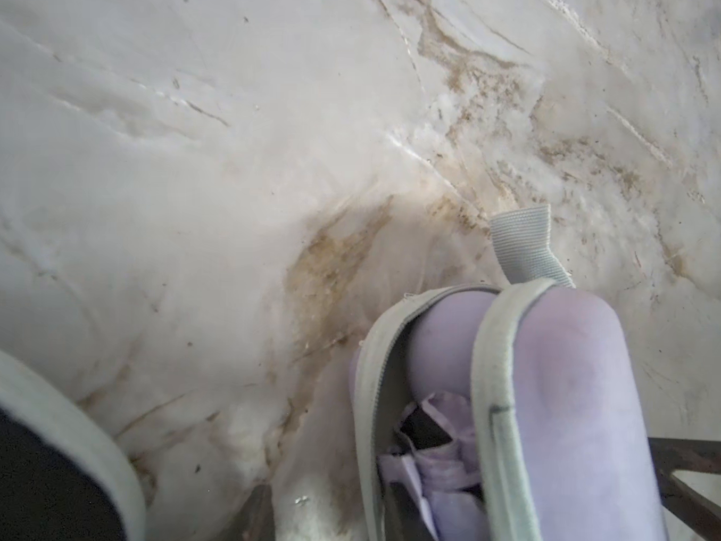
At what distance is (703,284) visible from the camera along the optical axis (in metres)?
0.25

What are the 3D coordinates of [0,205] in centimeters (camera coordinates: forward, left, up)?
(8.2, 8.9, 1.5)

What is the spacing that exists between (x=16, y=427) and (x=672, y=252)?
12.29 inches

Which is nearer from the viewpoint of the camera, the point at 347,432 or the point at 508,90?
the point at 347,432

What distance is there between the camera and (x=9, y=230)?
8.2 cm

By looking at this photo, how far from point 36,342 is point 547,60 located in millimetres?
249

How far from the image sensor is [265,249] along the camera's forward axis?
0.369ft

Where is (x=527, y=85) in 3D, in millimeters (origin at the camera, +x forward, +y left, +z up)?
(195, -82, 86)

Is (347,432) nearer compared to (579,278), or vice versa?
(347,432)

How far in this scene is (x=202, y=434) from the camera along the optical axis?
9.4cm

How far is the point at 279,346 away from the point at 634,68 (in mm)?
284

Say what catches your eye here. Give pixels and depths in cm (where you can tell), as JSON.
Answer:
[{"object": "folded lilac umbrella", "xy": [452, 476], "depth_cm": 8.2}, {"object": "grey strap", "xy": [524, 242]}]

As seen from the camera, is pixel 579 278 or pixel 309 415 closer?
pixel 309 415

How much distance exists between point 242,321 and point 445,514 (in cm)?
7.1

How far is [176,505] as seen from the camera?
0.287 ft

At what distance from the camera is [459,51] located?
0.17m

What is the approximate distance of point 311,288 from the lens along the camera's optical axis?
4.64 inches

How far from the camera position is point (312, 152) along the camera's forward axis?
12.7 cm
